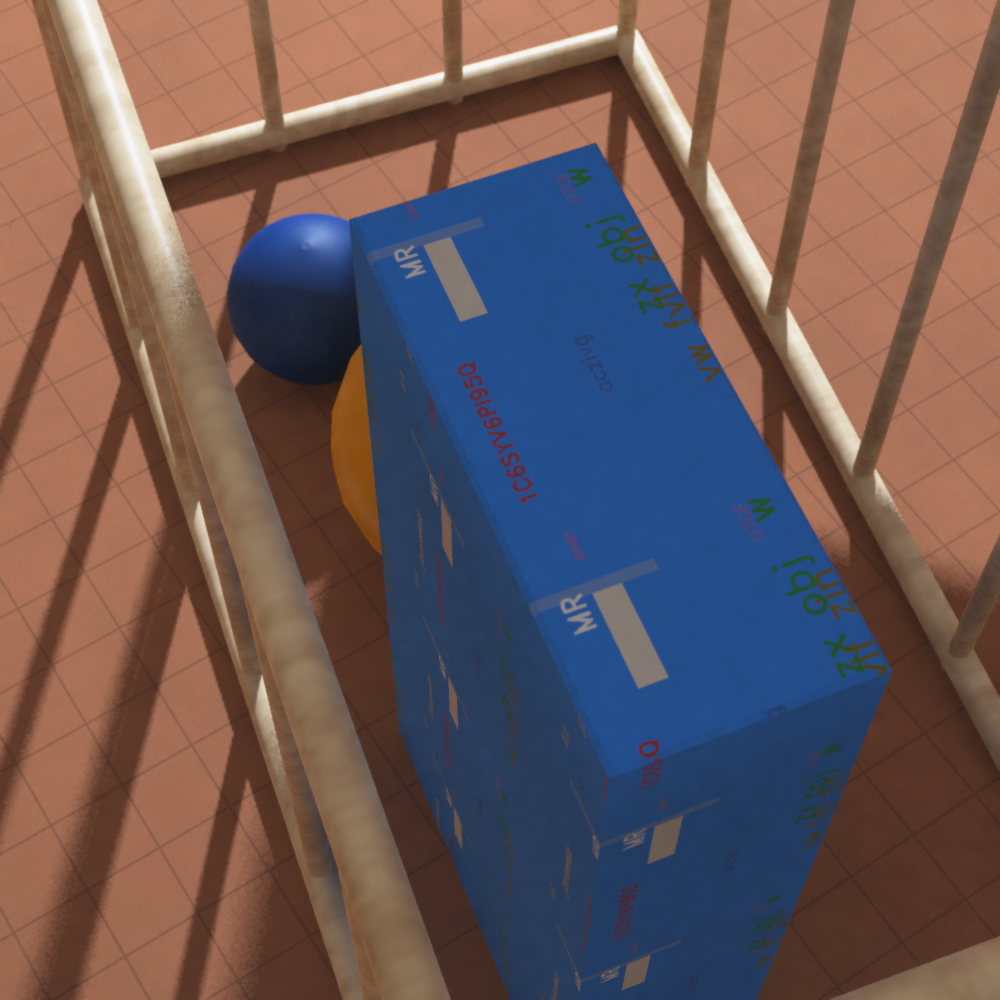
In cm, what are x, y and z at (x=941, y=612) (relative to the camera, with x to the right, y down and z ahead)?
(9.7, 2.5, 42.3)

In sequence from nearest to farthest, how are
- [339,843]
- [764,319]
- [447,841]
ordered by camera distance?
[339,843] < [447,841] < [764,319]

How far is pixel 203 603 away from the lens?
433 mm

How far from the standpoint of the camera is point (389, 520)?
0.33 meters

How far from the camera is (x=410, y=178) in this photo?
496mm

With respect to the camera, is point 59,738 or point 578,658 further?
point 59,738

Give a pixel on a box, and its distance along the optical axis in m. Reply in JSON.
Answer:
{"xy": [597, 595], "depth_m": 0.237}

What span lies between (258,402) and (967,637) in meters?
0.17

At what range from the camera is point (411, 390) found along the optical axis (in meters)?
0.27

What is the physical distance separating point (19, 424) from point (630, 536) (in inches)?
9.96

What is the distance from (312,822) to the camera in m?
0.37

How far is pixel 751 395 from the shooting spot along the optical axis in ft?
1.52

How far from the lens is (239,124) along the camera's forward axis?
0.51 metres

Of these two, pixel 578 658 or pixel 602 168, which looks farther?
pixel 602 168

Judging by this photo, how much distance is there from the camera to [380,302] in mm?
265

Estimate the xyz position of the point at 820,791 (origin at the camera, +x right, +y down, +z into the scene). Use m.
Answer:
(0.043, 0.039, 0.262)

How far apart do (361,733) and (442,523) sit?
15.0 centimetres

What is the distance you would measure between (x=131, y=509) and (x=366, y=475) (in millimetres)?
76
